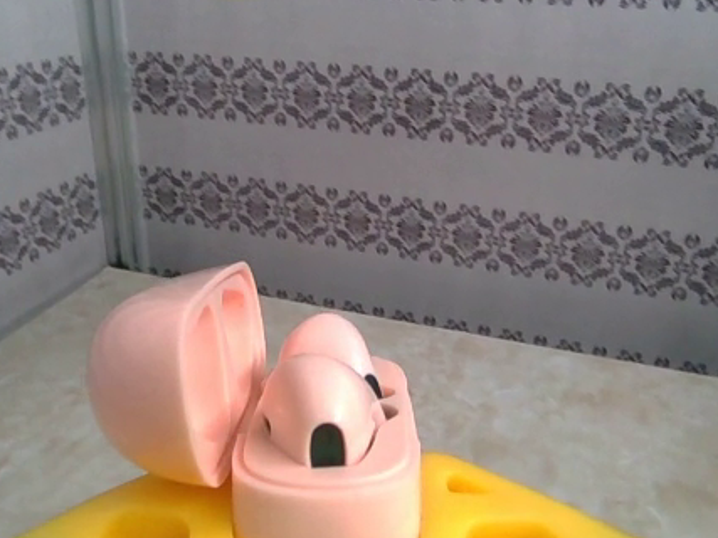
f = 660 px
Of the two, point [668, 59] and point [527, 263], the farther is point [527, 263].
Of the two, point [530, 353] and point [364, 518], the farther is point [530, 353].
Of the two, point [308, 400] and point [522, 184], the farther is point [522, 184].
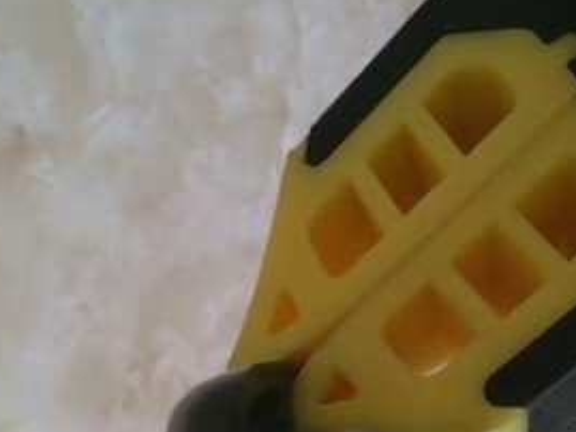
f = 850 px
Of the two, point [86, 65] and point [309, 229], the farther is point [86, 65].
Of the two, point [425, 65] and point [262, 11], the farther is point [262, 11].
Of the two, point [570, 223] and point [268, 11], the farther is point [268, 11].
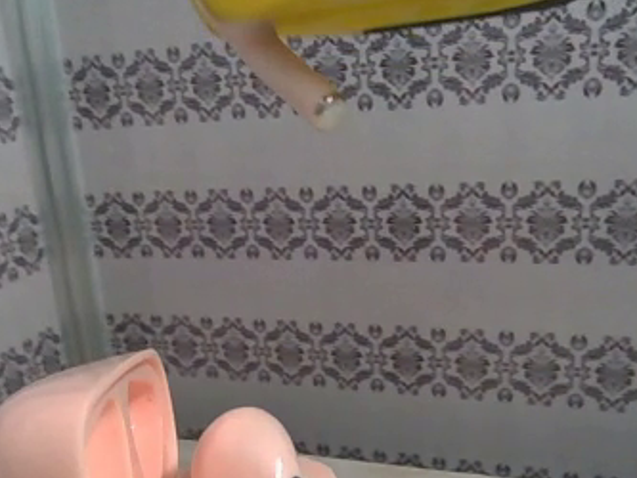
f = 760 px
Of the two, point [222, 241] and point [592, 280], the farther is point [222, 241].
